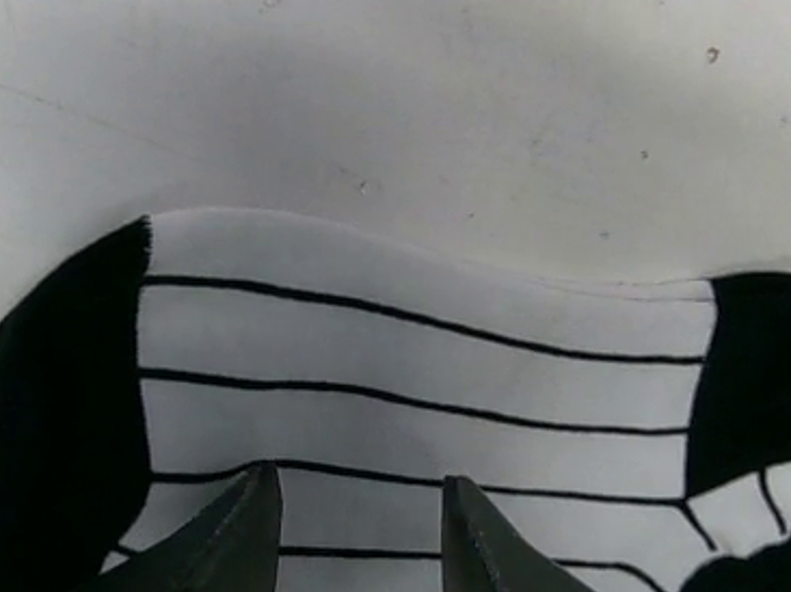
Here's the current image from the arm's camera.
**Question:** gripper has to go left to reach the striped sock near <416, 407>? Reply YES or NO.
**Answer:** NO

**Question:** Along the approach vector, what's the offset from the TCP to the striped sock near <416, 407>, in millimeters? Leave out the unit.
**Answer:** 24

